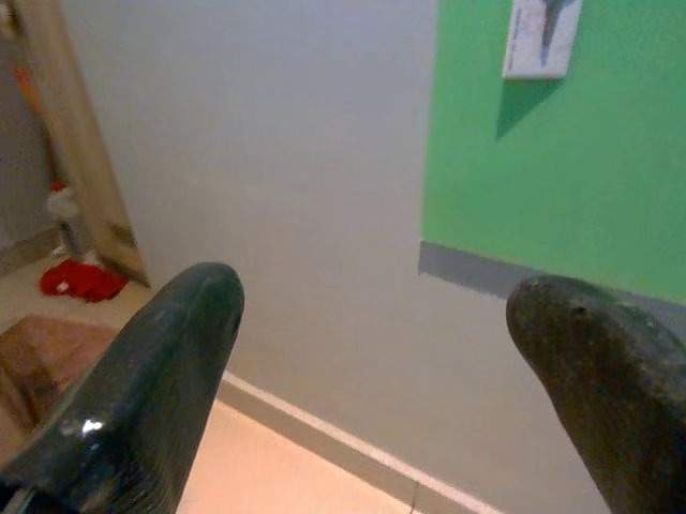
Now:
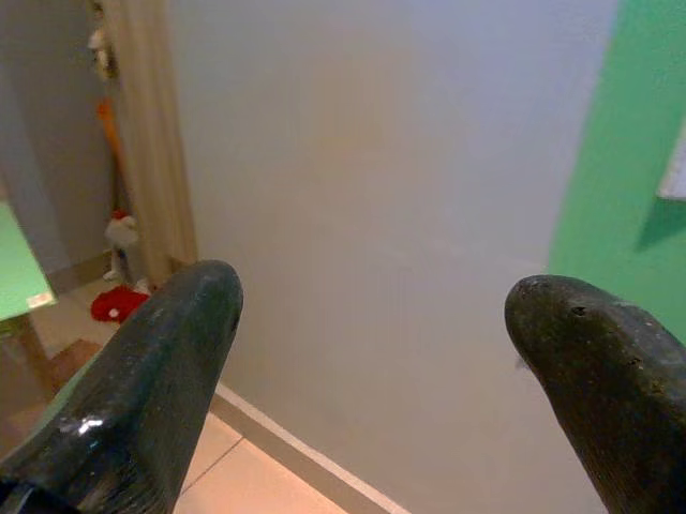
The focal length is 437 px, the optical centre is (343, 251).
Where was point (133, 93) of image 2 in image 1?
[42, 51]
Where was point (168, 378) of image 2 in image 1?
on the gripper
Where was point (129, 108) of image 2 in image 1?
[42, 68]
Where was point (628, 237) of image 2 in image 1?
[487, 126]
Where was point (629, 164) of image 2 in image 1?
[477, 47]
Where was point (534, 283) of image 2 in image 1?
on the gripper
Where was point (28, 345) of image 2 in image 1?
out of view
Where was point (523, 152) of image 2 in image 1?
[385, 51]
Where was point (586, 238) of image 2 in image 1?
[452, 133]
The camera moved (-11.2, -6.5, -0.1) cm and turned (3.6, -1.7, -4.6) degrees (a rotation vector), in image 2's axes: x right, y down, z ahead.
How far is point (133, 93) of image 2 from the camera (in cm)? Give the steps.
In image 1: (42, 51)
Lens distortion: small
Without the rotation = (42, 51) rotated by (-3.6, 1.7, 4.6) degrees = (84, 65)
Shift in x = 84 - 133 = -49 px
Pixels from centre = 84 - 343 = -259 px
Depth = (focal length * move right - pixels from centre * move ahead) / shift = (437 * (-11.2) - (-259) * (-0.1)) / (-49) = (-4894.4 - 25.9) / (-49) = -4920.3 / (-49) = 100.4 cm
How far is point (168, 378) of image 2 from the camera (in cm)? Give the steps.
In image 1: it moves with the camera, so can't triangulate
Estimated depth: about 6.5 cm
